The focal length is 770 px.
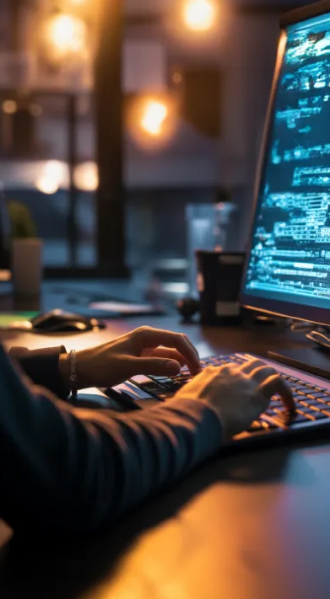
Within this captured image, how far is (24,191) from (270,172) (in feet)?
18.2

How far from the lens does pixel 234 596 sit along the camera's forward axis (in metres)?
0.44

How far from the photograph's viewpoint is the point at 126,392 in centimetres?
94

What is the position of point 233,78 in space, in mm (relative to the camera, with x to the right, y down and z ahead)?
(625, -2000, 7107)

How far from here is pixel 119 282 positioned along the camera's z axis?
3.39 metres

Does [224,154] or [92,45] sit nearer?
[92,45]

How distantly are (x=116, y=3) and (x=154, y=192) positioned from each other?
3.58m

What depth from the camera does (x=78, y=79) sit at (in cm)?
511

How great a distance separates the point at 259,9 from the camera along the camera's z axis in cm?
704

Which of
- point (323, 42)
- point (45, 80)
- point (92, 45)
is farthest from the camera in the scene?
point (45, 80)

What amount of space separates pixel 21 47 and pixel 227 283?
5.72 m

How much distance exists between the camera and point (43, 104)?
6.74 meters

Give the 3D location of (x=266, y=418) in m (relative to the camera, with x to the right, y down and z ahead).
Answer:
(0.10, 0.12, 0.77)

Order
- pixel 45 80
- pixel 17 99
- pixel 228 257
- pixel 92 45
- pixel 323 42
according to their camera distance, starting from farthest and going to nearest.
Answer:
1. pixel 17 99
2. pixel 45 80
3. pixel 92 45
4. pixel 228 257
5. pixel 323 42

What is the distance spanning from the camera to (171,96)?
20.3 ft

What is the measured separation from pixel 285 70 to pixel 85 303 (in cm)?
117

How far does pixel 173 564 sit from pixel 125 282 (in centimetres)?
293

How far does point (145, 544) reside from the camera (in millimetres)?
516

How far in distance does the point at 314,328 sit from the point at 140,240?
16.8 ft

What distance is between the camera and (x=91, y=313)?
1.92 meters

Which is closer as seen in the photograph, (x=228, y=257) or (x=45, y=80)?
(x=228, y=257)

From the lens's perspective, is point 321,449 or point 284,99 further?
point 284,99

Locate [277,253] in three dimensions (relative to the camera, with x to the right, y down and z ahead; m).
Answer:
(0.18, -0.07, 1.21)
